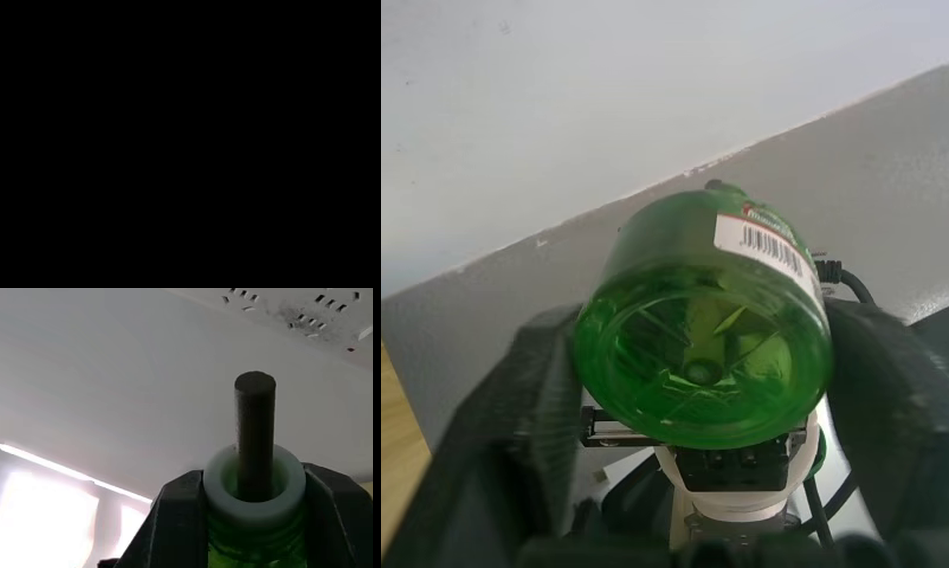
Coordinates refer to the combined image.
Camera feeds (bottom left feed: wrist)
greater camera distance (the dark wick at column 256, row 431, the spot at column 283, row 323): the spot at column 283, row 323
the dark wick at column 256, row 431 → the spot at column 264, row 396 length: 0.7 cm
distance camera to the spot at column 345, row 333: 23.4 cm
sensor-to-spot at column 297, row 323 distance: 24.1 cm
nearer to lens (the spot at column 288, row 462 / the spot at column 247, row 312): the spot at column 288, row 462
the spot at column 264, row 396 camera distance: 7.5 cm
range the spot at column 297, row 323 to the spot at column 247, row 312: 2.8 cm
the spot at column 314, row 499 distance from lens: 8.2 cm
